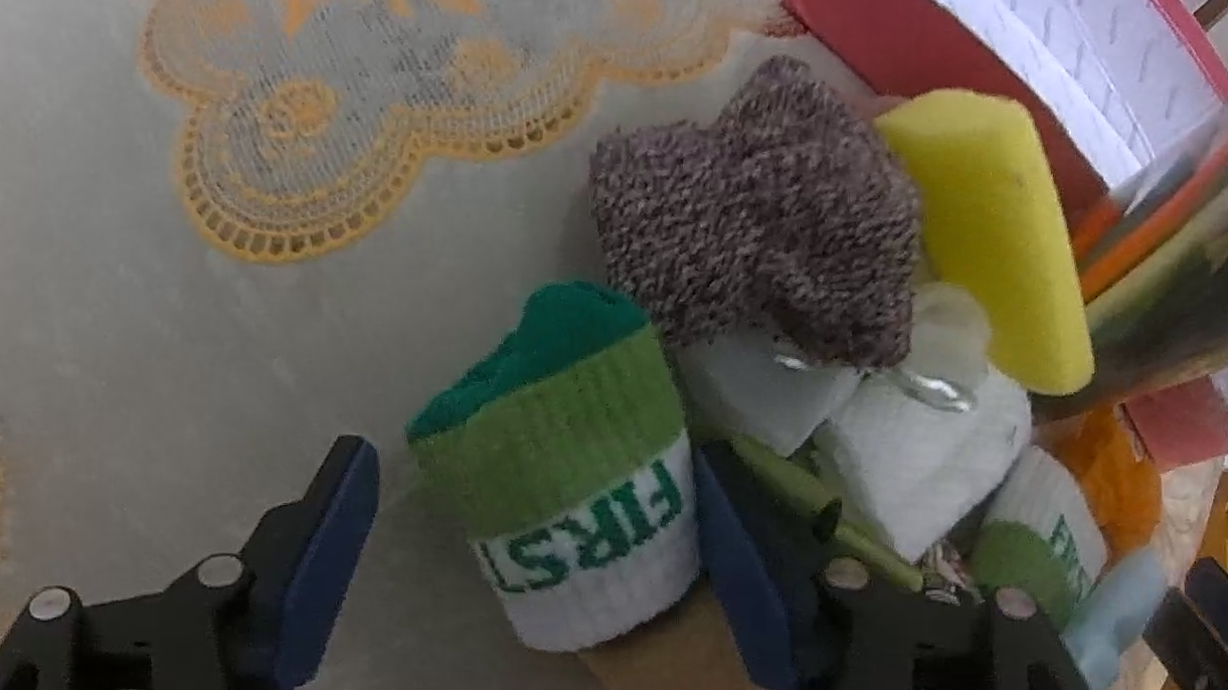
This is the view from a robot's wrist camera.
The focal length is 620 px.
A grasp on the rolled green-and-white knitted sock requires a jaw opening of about 4cm.
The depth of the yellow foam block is 10cm.
